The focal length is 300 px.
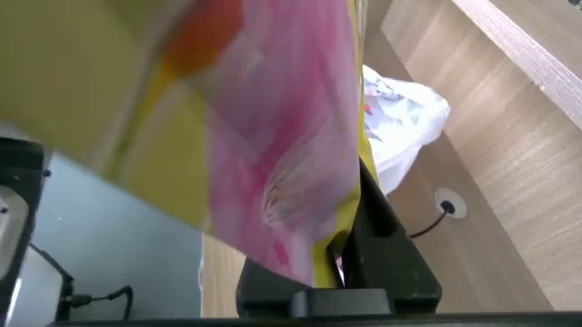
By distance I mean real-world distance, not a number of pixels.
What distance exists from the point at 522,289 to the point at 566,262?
7.2cm

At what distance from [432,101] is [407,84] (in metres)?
0.052

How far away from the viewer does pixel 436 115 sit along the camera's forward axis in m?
0.434

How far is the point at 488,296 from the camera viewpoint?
0.408m

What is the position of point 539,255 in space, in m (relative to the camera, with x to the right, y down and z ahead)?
(0.346, 0.127, 0.412)

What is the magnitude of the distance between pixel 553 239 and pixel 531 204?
5.1 centimetres

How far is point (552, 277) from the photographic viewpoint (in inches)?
15.61

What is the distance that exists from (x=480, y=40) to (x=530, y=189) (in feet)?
0.877

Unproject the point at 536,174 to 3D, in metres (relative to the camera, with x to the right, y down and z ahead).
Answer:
(0.349, 0.014, 0.419)

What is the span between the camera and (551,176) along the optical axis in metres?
0.401

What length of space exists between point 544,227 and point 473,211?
0.102 metres

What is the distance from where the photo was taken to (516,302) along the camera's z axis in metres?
0.412

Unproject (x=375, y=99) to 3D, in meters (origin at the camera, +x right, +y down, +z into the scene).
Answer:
(0.150, -0.116, 0.529)

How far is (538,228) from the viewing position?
413 mm

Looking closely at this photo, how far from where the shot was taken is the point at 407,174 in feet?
1.712

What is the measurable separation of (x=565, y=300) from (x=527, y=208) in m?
0.120

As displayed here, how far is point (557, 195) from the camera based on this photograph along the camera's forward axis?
0.393 meters

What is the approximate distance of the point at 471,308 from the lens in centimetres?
39.7
